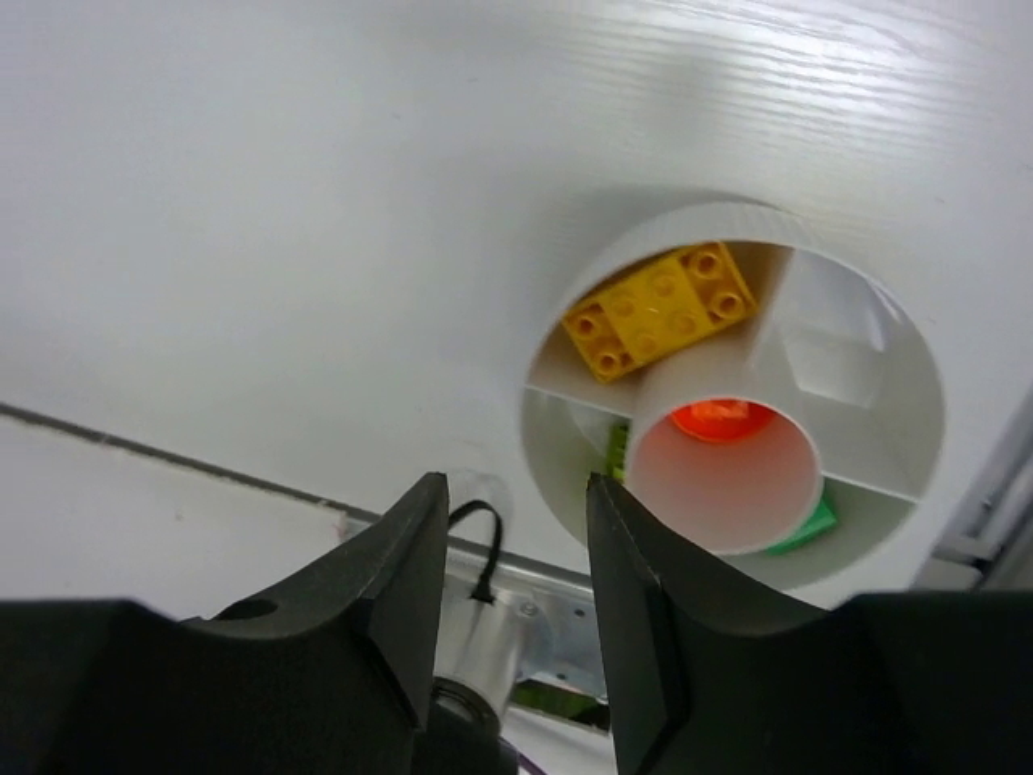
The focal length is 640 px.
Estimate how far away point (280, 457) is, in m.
0.404
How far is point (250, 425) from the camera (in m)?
0.398
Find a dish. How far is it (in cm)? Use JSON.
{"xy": [904, 406], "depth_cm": 24.2}
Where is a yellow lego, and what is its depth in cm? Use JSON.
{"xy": [664, 305], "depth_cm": 22.8}
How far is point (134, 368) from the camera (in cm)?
39.8
